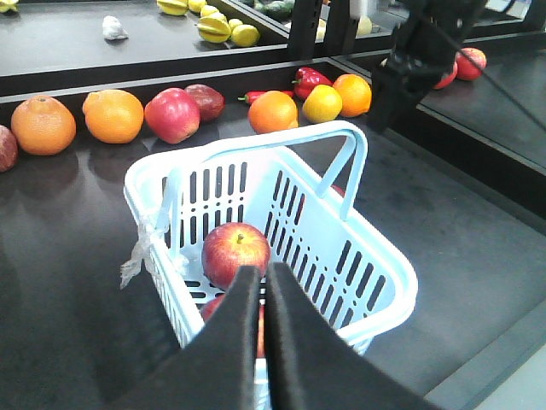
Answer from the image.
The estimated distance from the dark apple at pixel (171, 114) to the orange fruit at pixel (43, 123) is 7.6 inches.
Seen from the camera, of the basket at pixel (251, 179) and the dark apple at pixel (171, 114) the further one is the dark apple.
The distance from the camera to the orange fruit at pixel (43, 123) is 25.2 inches.
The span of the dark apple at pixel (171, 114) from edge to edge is 3.6 inches.
